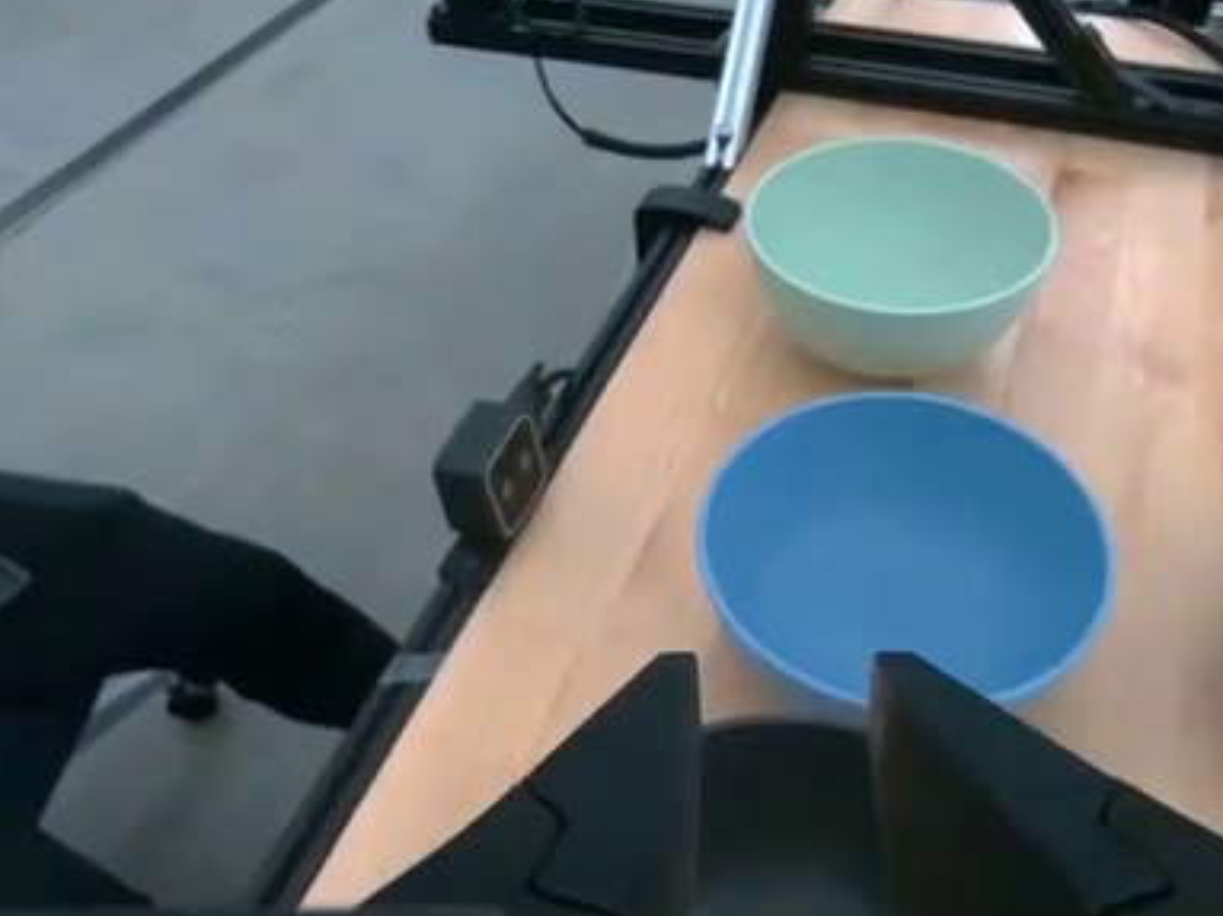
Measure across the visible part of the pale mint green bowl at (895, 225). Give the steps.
Real size ≈ 14.3 cm
Edges: (758, 258), (1052, 258)
Apparent size = 1052 − 758 = 294 px
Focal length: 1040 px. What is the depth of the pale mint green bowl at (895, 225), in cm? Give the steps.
Distance from the camera = focal length × real size ÷ apparent size = 1040 × 14.3 ÷ 294 = 50.6 cm
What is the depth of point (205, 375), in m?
1.751
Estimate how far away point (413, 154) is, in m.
2.189
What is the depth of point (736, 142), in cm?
68.7
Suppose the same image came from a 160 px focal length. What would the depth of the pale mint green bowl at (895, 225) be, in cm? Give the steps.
Distance from the camera = focal length × real size ÷ apparent size = 160 × 14.3 ÷ 294 = 7.8 cm
